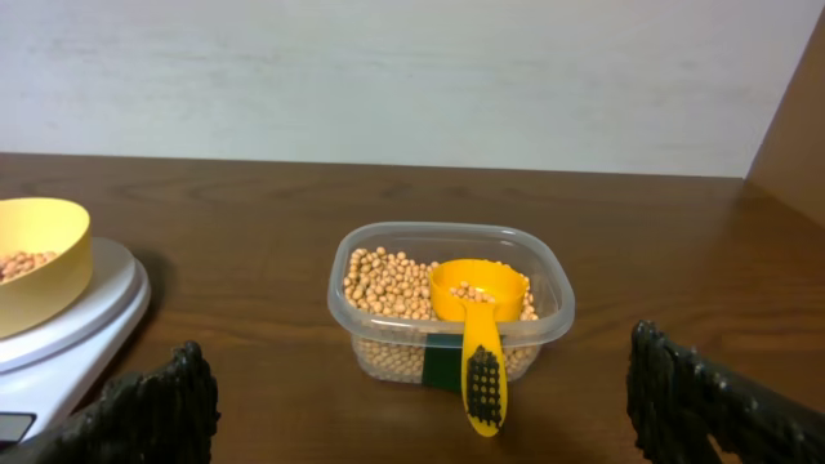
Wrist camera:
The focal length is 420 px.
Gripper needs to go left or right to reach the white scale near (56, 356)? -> Left.
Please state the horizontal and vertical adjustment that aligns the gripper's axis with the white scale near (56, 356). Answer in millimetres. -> Left: 229 millimetres, down: 114 millimetres.
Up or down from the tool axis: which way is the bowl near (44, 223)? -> Down.
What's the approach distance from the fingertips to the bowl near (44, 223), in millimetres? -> 214 millimetres.
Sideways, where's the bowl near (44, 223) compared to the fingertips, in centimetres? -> Left: 27.8 centimetres.
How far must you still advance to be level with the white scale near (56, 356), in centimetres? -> 13.6 centimetres.
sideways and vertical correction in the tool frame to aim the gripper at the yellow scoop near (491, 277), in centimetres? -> Right: 6.1 centimetres, down: 9.2 centimetres.
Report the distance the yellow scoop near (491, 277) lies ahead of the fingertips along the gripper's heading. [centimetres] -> 19.9 centimetres.
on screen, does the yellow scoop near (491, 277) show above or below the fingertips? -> Above.
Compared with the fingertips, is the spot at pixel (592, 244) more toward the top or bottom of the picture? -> Top.
